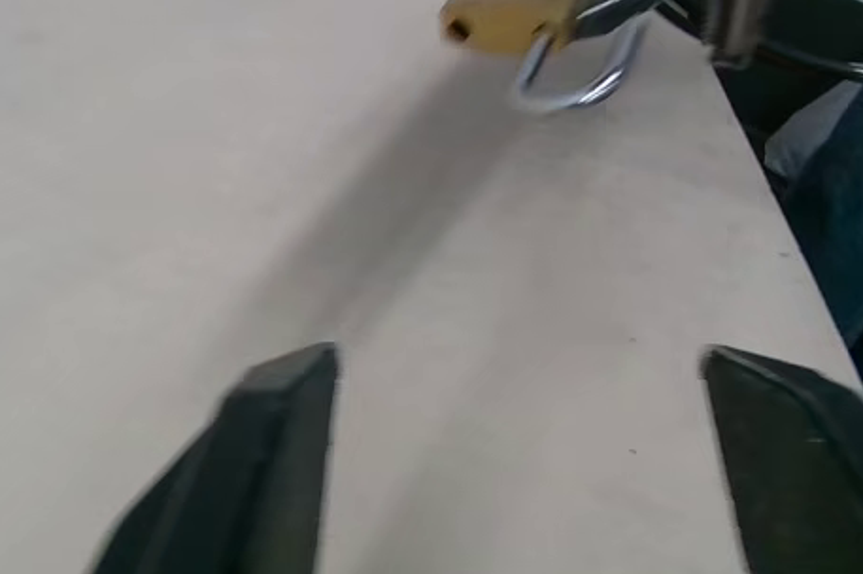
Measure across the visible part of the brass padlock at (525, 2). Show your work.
True size ≈ 2.3 cm
Opposite edges: (448, 0), (579, 5)
Size in pixels = √((579 − 448)² + (5 − 0)²) = 131 px
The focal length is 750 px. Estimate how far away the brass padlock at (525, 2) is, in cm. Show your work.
Distance = focal length × true size ÷ size in pixels = 750 × 2.3 ÷ 131 = 13.2 cm
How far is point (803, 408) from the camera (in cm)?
7.7
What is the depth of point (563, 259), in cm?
26.8
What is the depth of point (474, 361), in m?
0.23
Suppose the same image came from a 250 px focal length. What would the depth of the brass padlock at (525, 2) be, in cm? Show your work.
Distance = focal length × true size ÷ size in pixels = 250 × 2.3 ÷ 131 = 4.4 cm
